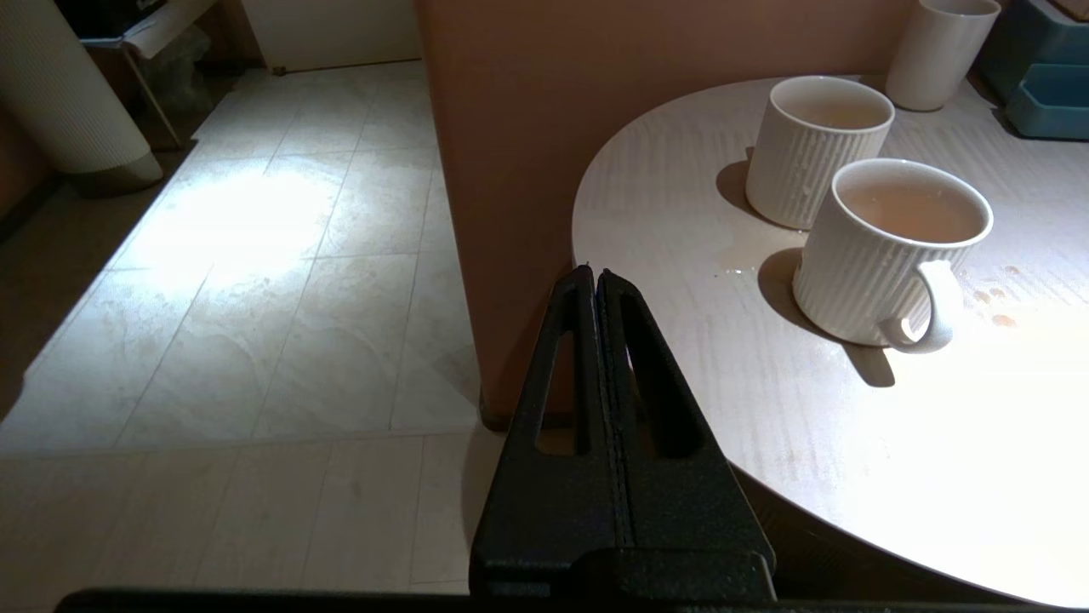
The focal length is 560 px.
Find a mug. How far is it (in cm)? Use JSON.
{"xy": [894, 251], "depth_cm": 31.9}
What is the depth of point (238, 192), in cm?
201.7
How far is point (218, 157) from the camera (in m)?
2.189
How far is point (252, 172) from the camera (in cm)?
211.0
